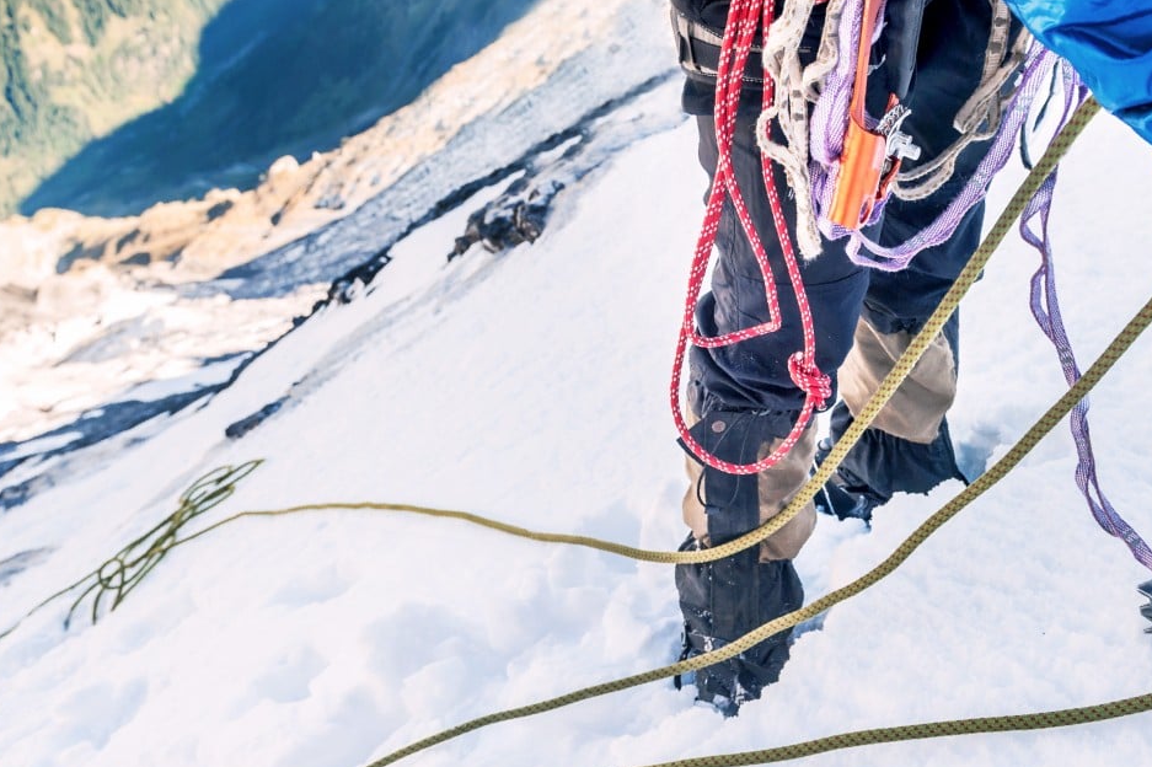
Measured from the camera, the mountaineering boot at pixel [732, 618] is 57.6 in away.
